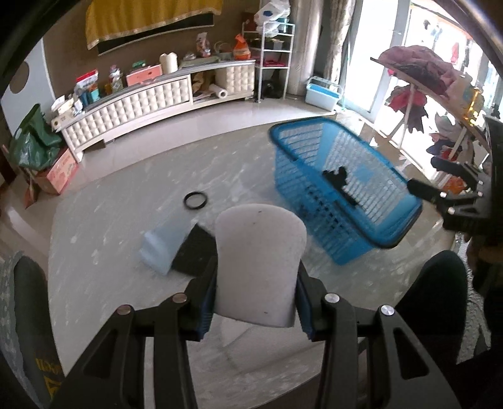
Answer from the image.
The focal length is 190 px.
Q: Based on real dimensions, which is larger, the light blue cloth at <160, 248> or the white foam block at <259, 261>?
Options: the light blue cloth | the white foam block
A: the light blue cloth
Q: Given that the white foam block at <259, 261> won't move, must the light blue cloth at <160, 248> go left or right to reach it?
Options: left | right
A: right
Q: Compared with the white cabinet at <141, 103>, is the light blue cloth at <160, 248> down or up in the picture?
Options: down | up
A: down
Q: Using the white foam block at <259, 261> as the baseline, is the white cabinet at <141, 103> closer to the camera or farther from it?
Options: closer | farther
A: farther
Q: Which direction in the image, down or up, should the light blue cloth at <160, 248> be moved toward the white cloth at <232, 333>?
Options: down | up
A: down
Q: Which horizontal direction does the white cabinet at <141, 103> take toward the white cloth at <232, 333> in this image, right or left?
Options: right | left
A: right
